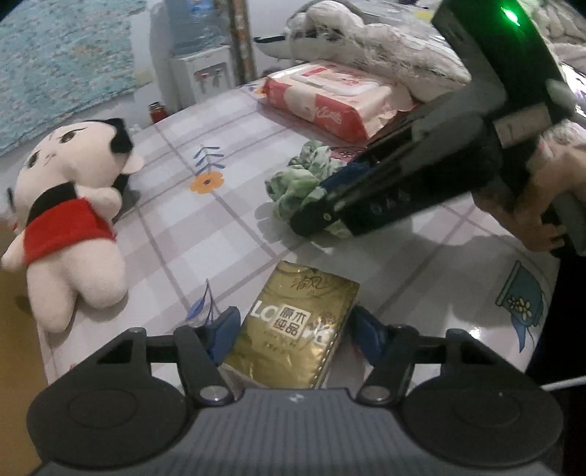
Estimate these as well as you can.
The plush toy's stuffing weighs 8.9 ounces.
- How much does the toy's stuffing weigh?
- 8.9 ounces
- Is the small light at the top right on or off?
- On
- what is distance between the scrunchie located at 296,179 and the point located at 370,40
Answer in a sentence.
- In the real scene, the scrunchie located at 296,179 and the point located at 370,40 are separated by 26.4 cm, point to point.
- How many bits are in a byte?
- Eight
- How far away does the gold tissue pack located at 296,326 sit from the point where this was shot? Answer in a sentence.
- From the viewpoint of this photo, the gold tissue pack located at 296,326 is 12.8 cm away.
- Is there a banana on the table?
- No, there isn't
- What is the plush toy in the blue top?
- Its top is red, not blue
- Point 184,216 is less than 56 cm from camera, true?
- yes
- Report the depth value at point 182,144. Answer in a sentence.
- Relative to the camera, point 182,144 sits at a depth of 31.9 cm.
